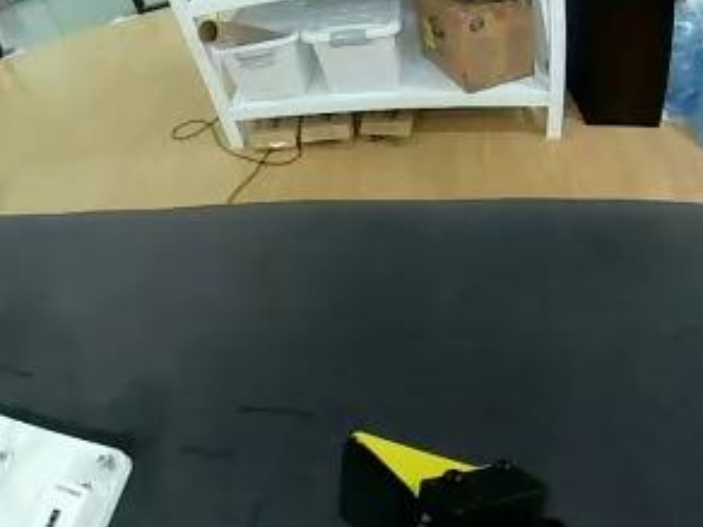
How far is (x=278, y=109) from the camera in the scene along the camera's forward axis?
1.579 m

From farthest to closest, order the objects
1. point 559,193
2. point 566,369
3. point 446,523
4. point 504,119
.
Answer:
point 504,119, point 559,193, point 566,369, point 446,523

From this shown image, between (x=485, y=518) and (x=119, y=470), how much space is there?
0.259 metres

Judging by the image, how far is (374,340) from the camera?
31.3 cm

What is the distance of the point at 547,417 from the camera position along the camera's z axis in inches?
10.31

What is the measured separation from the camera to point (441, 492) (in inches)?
3.43

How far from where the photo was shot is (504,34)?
1.318m

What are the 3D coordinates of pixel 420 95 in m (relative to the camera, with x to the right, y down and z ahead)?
(0.228, -0.493, 1.471)

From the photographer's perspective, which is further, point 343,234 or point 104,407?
point 343,234

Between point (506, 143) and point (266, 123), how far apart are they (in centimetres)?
81.4

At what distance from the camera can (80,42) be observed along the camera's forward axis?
2781mm

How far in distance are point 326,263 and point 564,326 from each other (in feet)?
0.558

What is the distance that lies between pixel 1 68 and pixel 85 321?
146.99 inches

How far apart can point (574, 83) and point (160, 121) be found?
1559 mm

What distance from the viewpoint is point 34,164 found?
1.844 metres

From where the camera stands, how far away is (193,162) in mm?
1651

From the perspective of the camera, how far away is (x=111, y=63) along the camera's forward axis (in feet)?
7.821

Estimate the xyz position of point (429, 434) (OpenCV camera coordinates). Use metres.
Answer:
(0.047, 0.091, 0.268)

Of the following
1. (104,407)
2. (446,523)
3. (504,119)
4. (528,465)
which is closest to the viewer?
(446,523)

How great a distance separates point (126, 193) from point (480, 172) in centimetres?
114.9

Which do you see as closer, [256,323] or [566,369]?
[566,369]

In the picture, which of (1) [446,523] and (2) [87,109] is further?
(2) [87,109]

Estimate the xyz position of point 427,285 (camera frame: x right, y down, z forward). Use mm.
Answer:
(51, 14, 335)
